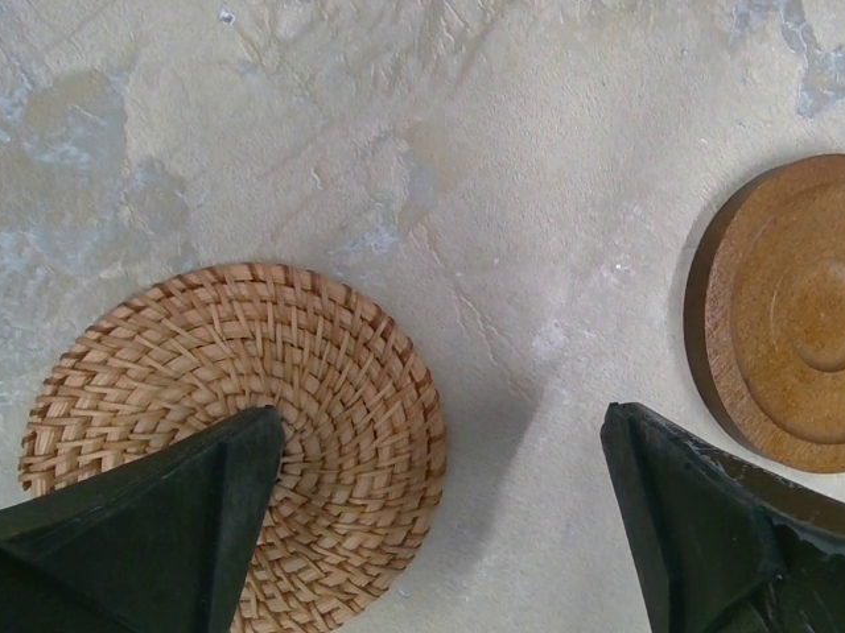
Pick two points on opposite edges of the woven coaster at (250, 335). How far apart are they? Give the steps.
Physical size ≈ 10.7 cm
Edges: (96, 325), (419, 546)
Apparent size = √((419 − 96)² + (546 − 325)²) = 391 px
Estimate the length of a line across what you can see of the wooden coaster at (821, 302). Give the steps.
Physical size ≈ 10.7 cm
Edges: (822, 156), (822, 471)
Apparent size = 471 − 156 = 315 px
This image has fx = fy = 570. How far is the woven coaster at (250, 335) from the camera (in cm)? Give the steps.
Distance from the camera = focal length × physical size / apparent size = 570 × 10.7 / 391 = 15.6 cm
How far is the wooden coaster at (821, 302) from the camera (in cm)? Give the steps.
Distance from the camera = focal length × physical size / apparent size = 570 × 10.7 / 315 = 19.4 cm
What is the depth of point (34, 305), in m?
0.143
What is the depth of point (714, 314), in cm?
18.1
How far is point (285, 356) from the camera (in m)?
0.155
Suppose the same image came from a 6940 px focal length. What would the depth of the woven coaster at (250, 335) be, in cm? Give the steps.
Distance from the camera = focal length × physical size / apparent size = 6940 × 10.7 / 391 = 189.9 cm
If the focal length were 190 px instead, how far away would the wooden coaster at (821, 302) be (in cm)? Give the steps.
Distance from the camera = focal length × physical size / apparent size = 190 × 10.7 / 315 = 6.5 cm
